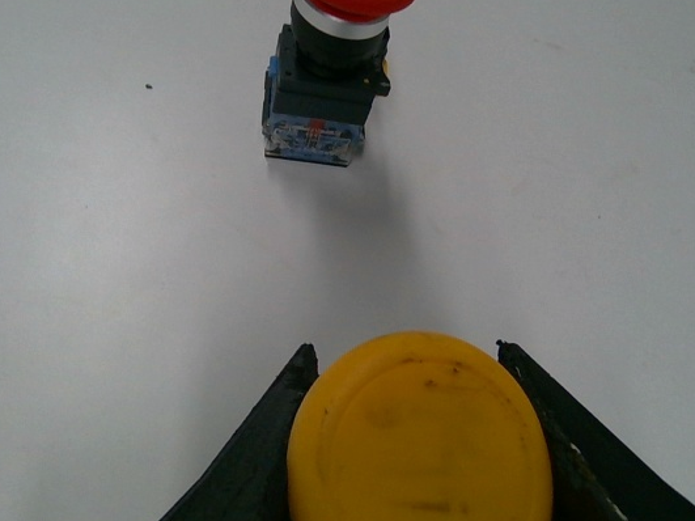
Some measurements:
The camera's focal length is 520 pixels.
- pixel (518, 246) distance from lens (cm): 20
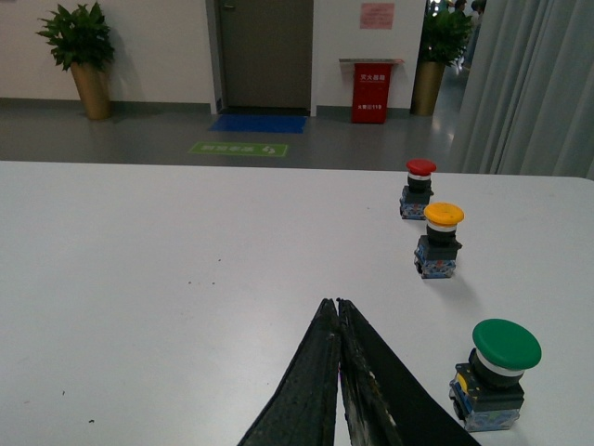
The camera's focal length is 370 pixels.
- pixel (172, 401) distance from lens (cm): 27
